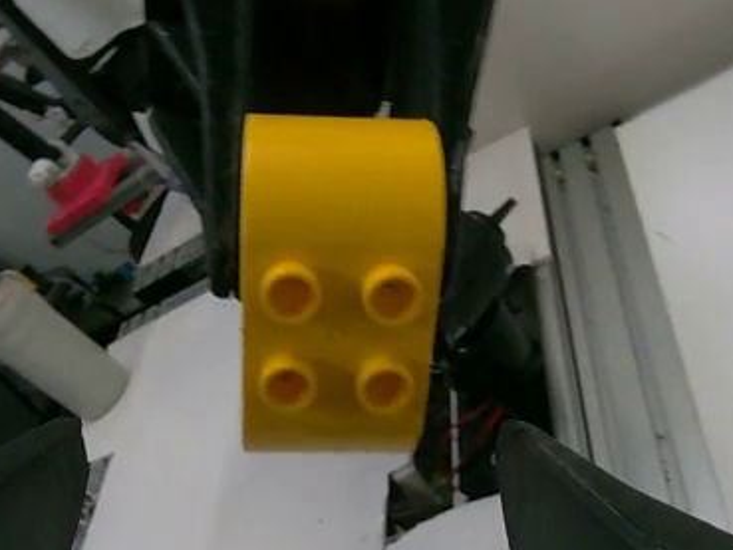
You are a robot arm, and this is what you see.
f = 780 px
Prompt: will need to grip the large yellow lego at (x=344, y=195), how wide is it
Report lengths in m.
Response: 0.032 metres

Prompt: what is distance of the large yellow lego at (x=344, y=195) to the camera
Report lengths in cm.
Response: 12.2 centimetres

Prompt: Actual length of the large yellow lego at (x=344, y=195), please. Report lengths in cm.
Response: 5.7 centimetres

